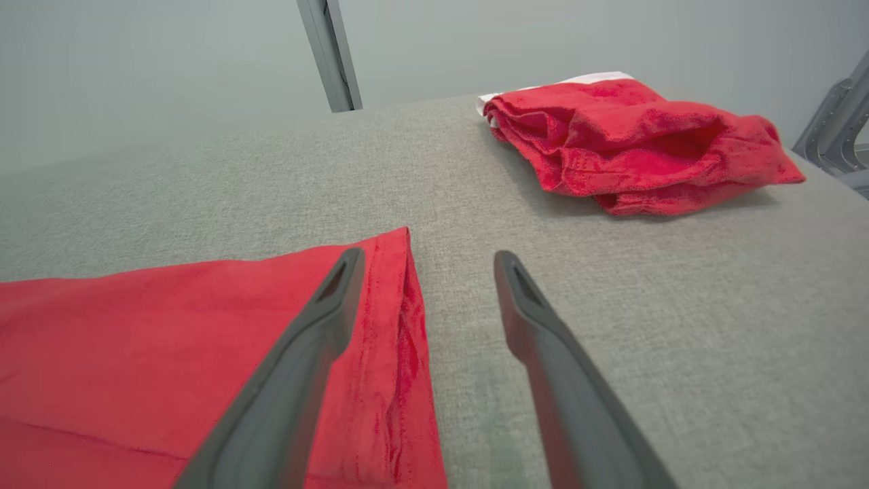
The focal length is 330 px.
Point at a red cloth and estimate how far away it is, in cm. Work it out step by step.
Location: (665, 157)
Opposite edges: (516, 147), (781, 147)
Size in pixels = 781 - 516 = 265 px
Physical size ~ 14.8 cm
Depth = focal length * physical size / size in pixels = 330 * 14.8 / 265 = 18.4 cm
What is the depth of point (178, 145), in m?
0.34
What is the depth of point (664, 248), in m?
0.18
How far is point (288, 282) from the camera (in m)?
0.17
